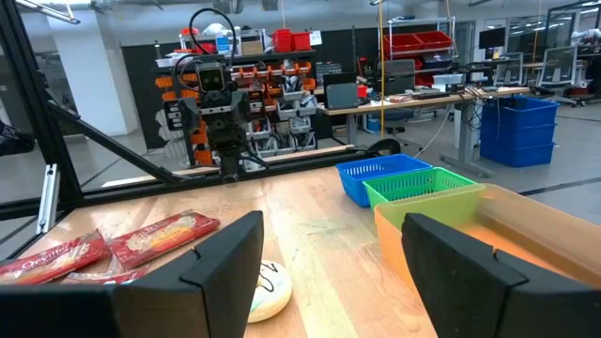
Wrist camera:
Prompt: Is the separation between the white donut at 268,285 and the camera under 2 feet?
Response: Yes

Prompt: Distance from camera: which is greater, the spot at pixel 100,161 or the spot at pixel 454,253?
Response: The spot at pixel 100,161

Prompt: Which has the larger distance to the camera, the spot at pixel 500,99 or the spot at pixel 443,43?
Response: The spot at pixel 443,43

Prompt: Not the pixel distance, the real one: how far is the white donut at 268,285 from the spot at pixel 557,51?
Response: Approximately 20.8 feet

